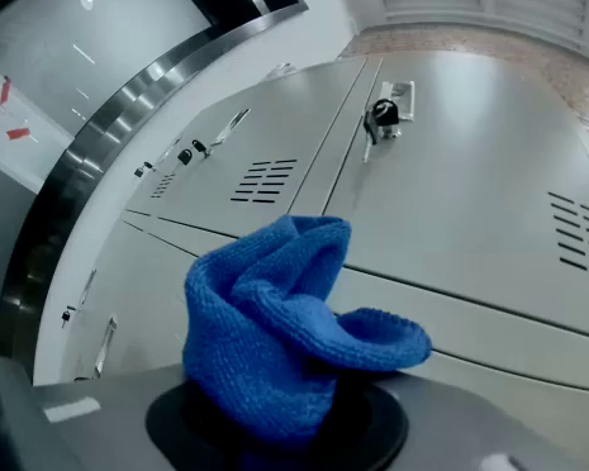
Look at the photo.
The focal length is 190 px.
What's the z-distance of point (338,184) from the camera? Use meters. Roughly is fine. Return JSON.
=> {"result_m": 0.16}
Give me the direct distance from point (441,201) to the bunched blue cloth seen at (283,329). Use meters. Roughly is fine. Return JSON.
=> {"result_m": 0.13}
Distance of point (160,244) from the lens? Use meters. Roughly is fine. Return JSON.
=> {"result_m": 0.24}
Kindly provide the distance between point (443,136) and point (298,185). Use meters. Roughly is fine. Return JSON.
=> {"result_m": 0.14}
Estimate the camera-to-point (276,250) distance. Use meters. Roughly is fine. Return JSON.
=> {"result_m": 0.08}
